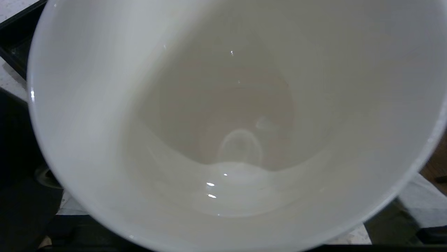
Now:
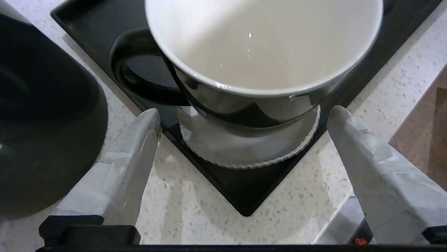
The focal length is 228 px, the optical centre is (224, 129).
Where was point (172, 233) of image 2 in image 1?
out of view
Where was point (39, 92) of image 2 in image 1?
out of view
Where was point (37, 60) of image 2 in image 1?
out of view
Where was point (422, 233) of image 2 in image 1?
on the gripper
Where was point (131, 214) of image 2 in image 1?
out of view
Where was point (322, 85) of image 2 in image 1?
moved
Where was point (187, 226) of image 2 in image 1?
out of view
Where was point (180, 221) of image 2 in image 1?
out of view
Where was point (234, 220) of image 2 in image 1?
out of view
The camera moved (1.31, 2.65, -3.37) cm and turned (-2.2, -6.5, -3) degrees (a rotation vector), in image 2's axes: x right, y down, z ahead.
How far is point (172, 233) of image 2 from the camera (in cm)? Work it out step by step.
In image 1: out of view, so can't triangulate
Depth ≈ 16.2 cm
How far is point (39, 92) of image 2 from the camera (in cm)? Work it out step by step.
In image 1: out of view, so can't triangulate
Depth ≈ 12.6 cm
